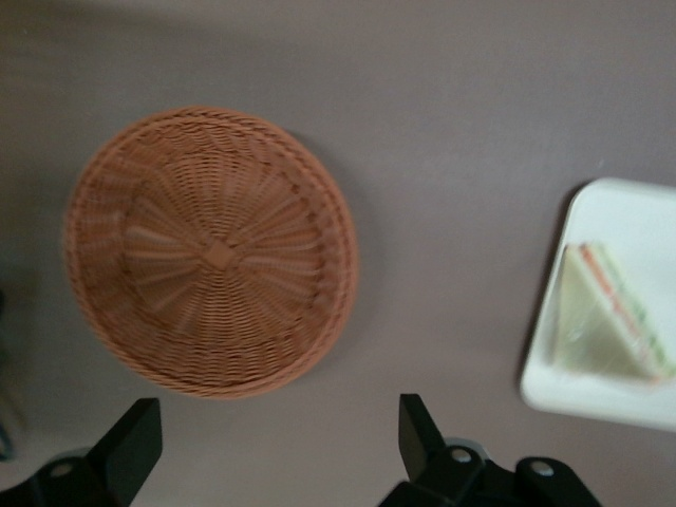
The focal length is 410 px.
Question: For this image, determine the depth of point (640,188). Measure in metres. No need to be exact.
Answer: Around 0.43 metres.

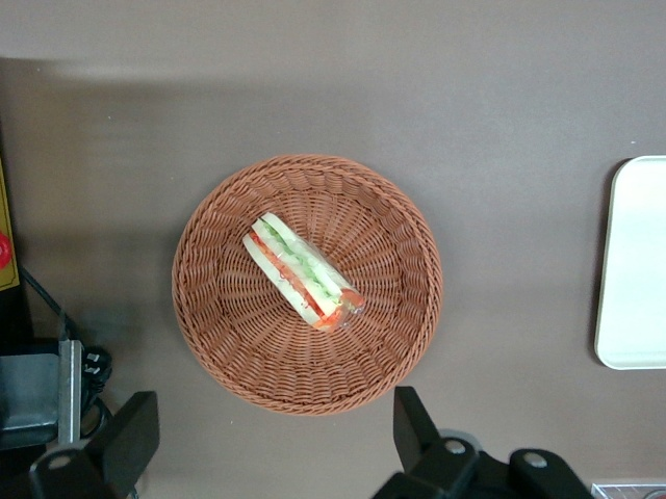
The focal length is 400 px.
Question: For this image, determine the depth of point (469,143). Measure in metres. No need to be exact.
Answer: Around 0.47 metres.

